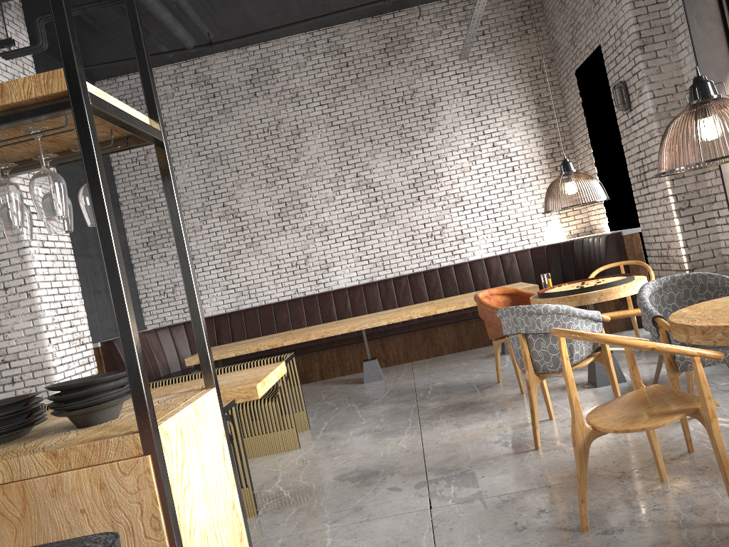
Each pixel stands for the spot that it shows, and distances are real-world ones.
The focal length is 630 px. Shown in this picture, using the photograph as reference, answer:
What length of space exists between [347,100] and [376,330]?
3502 mm

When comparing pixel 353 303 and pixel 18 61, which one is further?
pixel 353 303

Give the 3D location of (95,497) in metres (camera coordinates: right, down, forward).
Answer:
(-0.71, 0.63, 1.67)

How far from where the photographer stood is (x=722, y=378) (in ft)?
15.3

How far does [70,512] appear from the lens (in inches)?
65.9

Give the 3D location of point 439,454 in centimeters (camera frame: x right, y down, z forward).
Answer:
(51, 132, 430)

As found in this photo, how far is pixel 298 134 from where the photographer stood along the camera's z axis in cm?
948

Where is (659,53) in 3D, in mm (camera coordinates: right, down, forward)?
(2657, -1861, 5682)

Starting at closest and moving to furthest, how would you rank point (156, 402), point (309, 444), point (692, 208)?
point (156, 402) → point (309, 444) → point (692, 208)

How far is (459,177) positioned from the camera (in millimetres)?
9346

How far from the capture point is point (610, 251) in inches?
289

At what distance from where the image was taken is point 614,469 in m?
3.40

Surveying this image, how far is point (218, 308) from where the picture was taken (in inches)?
375

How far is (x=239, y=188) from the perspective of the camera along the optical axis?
952 cm

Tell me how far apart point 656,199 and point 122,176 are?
293 inches

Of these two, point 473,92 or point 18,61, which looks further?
point 473,92

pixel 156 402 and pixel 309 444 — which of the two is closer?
pixel 156 402

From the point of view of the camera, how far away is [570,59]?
28.1 feet

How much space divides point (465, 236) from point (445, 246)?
33 cm

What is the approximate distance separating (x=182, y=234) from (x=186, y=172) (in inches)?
303

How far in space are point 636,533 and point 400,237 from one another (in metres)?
6.90

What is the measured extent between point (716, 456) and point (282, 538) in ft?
7.18

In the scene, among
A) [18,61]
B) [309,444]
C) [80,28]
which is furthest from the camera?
[80,28]
